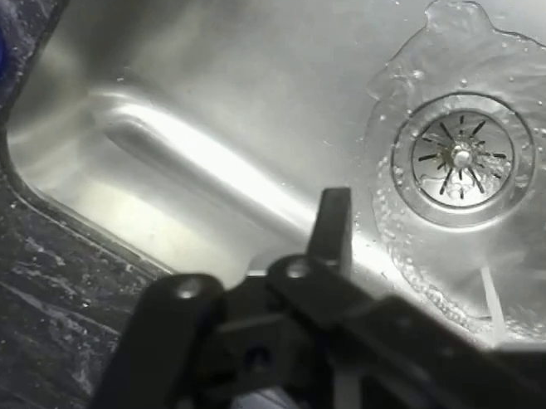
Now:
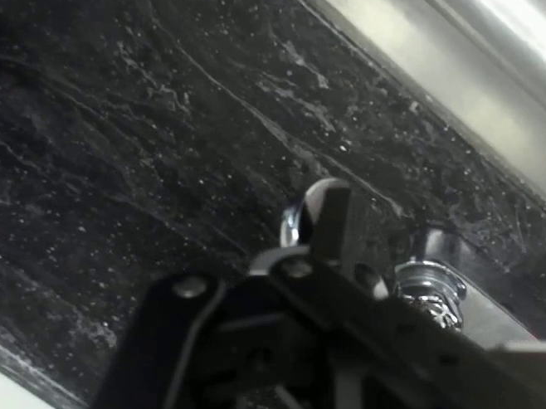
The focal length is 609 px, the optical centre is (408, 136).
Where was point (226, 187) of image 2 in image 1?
[1, 350]
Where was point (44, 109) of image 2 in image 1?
out of view
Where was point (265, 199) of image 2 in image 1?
[34, 354]
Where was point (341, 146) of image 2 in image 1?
[83, 304]
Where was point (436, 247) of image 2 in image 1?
hidden
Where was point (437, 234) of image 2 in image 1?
hidden
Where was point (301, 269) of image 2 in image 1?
on the gripper
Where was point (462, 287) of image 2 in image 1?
hidden
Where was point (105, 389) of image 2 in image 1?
on the gripper
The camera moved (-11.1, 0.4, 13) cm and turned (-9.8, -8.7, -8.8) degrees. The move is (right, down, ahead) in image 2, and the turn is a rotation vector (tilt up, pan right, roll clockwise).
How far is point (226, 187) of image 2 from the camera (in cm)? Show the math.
Match in image 1: (1, 350)
Lens distortion: small
With the camera's turn undone = (1, 350) rotated by (9.8, 8.7, 8.8) degrees = (117, 176)
Parallax in x = 117 - 226 = -109 px
Pixels from centre = 117 - 408 = -291 px
Depth = (focal length × move right - pixels from centre × move ahead) / parallax = (609 × (-11.1) - (-291) × 13) / (-109) = (-6759.9 - (-3783)) / (-109) = -2976.9 / (-109) = 27.3 cm
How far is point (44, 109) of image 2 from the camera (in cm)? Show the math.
Match in image 1: out of view, so can't triangulate
Estimated depth ≈ 26.3 cm
